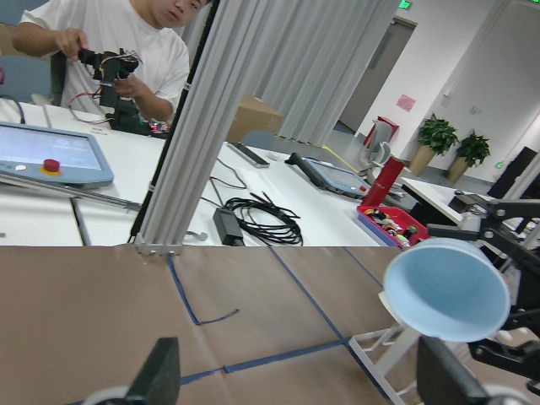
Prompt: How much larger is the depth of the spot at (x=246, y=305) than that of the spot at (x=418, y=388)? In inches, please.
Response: 16.0 inches

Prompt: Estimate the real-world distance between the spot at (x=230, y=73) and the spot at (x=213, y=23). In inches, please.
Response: 2.4 inches

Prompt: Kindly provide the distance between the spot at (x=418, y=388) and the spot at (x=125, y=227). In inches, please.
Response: 24.2 inches

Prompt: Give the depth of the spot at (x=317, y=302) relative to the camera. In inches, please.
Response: 24.7 inches

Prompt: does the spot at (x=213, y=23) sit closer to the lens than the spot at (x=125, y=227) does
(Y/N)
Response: Y

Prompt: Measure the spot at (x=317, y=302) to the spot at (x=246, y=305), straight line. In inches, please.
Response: 5.2 inches

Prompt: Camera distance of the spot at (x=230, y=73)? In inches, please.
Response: 19.1 inches

